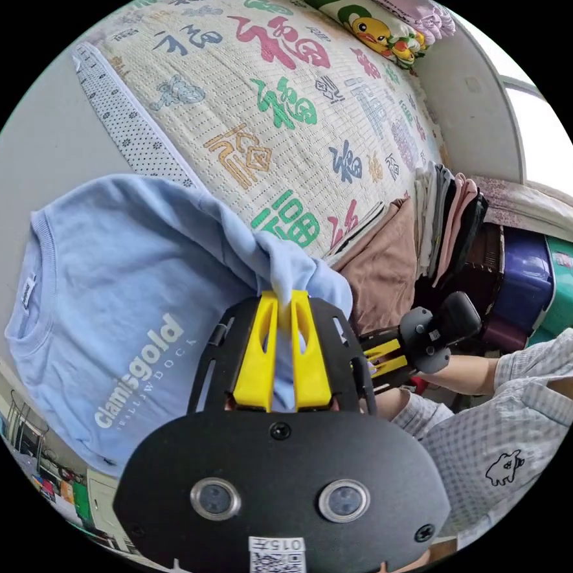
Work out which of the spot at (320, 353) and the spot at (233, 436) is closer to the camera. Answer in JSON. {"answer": "spot at (233, 436)"}
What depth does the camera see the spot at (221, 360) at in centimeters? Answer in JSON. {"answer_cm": 7.3}
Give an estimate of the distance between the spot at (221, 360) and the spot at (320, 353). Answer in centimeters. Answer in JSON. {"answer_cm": 4.5}
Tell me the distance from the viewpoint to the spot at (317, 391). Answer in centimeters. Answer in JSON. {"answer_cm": 6.2}
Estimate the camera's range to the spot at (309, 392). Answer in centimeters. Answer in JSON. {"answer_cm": 6.2}
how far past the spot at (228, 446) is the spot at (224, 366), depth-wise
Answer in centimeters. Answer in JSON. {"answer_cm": 3.1}
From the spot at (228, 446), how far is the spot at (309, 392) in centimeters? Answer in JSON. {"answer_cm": 3.5}
